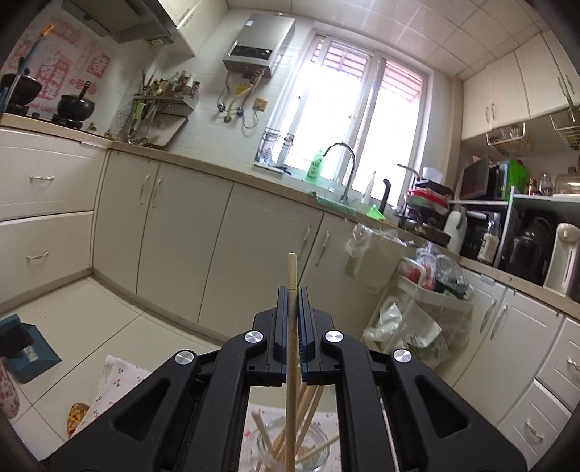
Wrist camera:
is point (135, 178) behind point (176, 70) depth-wise
[A] Yes
[B] No

B

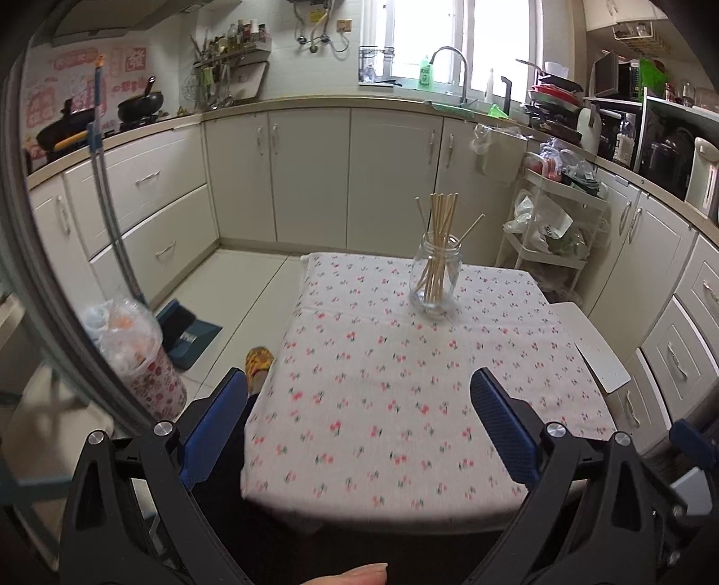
is point (326, 61) behind point (438, 172) depth-wise
[A] Yes
[B] No

A

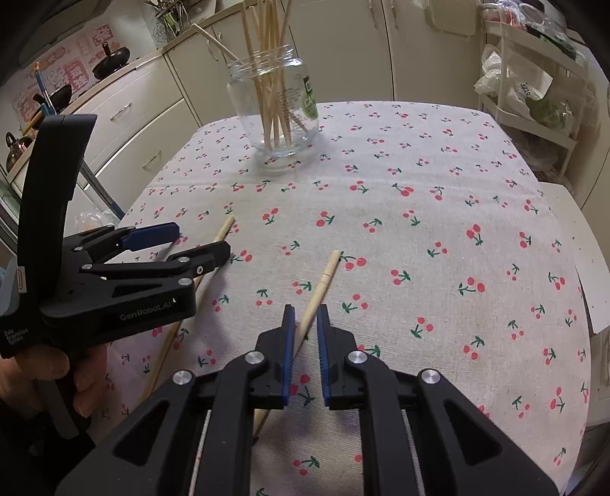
is point (353, 85) behind point (347, 356) depth-wise
[A] Yes
[B] No

A

